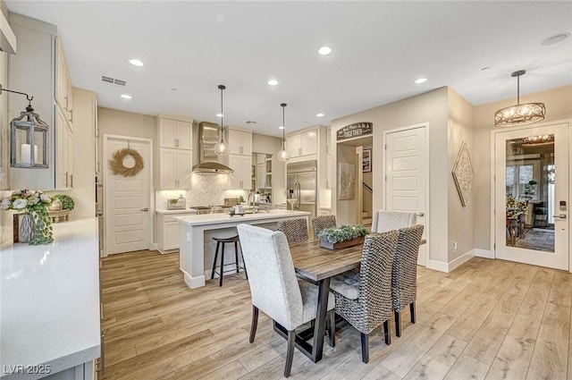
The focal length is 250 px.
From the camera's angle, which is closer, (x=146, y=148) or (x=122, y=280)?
(x=122, y=280)

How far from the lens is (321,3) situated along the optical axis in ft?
7.01

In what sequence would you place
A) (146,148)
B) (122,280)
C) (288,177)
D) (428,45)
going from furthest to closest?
(288,177)
(146,148)
(122,280)
(428,45)

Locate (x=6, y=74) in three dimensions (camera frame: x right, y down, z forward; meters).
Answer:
(-2.37, -0.98, 2.16)

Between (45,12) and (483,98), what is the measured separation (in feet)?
19.7

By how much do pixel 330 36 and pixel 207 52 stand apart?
1.39 metres

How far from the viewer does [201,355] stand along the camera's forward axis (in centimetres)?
209

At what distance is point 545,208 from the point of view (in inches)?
166

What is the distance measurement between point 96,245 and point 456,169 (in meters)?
4.89

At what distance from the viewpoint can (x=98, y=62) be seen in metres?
3.14

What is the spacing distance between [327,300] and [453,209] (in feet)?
10.7

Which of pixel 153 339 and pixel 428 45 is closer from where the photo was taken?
pixel 153 339

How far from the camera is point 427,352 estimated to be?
211 cm

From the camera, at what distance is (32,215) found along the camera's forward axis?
2.16 meters

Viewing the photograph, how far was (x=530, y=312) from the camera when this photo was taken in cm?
275

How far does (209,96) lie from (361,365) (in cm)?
424

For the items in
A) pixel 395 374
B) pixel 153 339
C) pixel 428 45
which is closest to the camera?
pixel 395 374

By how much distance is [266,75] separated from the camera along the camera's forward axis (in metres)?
3.55

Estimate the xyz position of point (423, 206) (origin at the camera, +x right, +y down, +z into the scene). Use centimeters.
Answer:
(227, 28, 422)

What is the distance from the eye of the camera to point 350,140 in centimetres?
548

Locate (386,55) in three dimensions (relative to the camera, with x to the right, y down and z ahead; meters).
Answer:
(1.19, -1.59, 3.01)

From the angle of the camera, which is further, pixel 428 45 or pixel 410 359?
pixel 428 45

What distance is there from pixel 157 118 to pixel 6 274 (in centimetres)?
468
